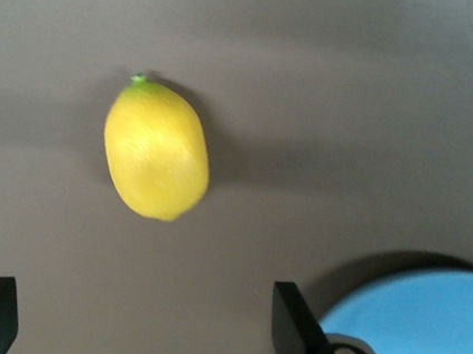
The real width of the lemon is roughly 0.06 m.
